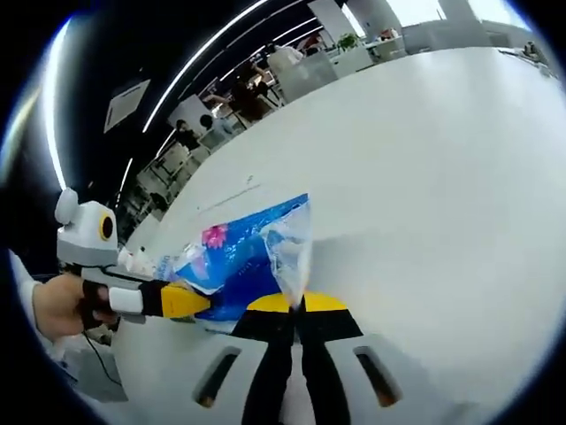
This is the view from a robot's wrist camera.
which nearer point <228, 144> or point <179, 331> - point <179, 331>
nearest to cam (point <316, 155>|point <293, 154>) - point <316, 155>
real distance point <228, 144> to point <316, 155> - 768 millimetres
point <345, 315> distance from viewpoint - 75 millimetres
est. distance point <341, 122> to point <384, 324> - 315 millimetres
